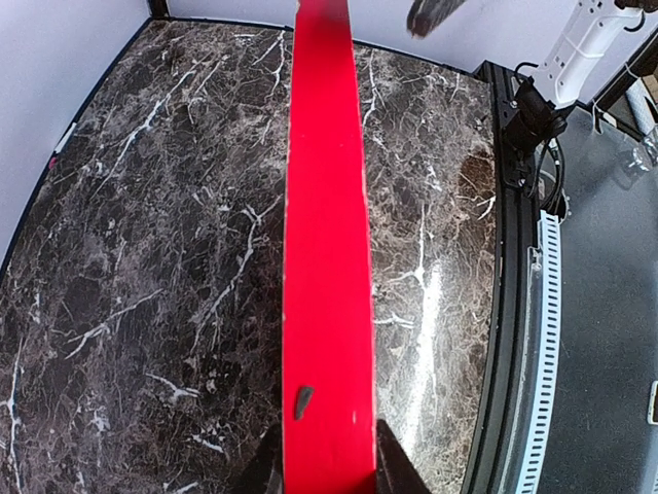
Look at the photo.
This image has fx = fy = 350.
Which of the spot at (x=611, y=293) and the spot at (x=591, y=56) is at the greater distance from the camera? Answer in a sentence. Comparing the spot at (x=611, y=293) with the spot at (x=591, y=56), the object at greater depth is the spot at (x=611, y=293).
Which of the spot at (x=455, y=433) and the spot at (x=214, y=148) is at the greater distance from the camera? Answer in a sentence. Comparing the spot at (x=455, y=433) with the spot at (x=214, y=148), the object at greater depth is the spot at (x=214, y=148).
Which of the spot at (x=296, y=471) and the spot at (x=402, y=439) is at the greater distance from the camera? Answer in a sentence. Comparing the spot at (x=296, y=471) with the spot at (x=402, y=439), the object at greater depth is the spot at (x=402, y=439).
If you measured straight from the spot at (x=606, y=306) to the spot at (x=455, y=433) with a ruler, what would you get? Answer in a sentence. A string stretched from the spot at (x=606, y=306) to the spot at (x=455, y=433) would measure 13.4 in.
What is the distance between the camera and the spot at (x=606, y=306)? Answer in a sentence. Seen from the camera, the spot at (x=606, y=306) lies at a depth of 17.5 in.
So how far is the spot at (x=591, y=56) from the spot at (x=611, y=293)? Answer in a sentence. Going straight from the spot at (x=591, y=56) to the spot at (x=611, y=293) covers 15.3 in.
